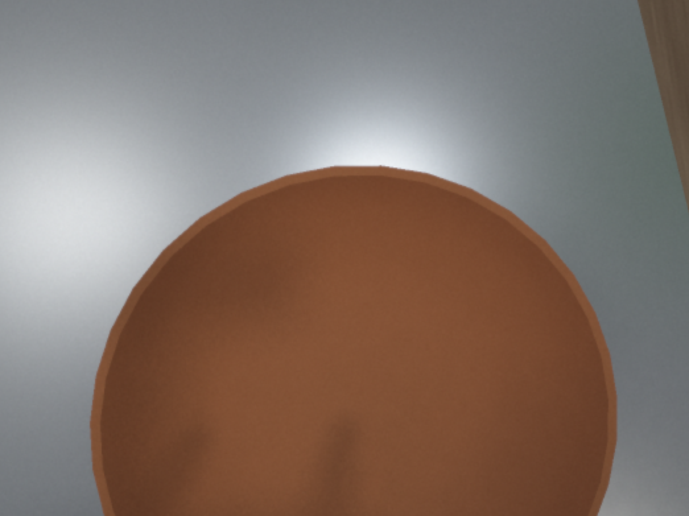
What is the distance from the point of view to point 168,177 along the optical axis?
7.95 inches

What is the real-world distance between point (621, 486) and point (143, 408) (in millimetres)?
181

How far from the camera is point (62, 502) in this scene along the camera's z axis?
8.01 inches

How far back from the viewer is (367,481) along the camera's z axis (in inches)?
8.15

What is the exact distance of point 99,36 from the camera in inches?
7.82

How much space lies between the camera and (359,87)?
20.5cm

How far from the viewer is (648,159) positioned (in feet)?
0.70

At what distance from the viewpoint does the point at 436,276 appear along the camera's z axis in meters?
0.20

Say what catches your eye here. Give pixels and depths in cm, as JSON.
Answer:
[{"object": "bowl", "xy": [354, 392], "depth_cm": 20.5}]

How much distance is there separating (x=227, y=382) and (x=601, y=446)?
12.8 centimetres

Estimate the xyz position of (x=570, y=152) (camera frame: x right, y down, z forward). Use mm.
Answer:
(84, -39, 212)

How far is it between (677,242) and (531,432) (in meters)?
0.09

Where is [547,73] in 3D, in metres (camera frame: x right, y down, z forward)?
(0.074, -0.068, 0.210)

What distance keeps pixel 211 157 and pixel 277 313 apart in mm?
60

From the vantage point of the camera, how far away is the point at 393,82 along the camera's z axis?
20.6 cm
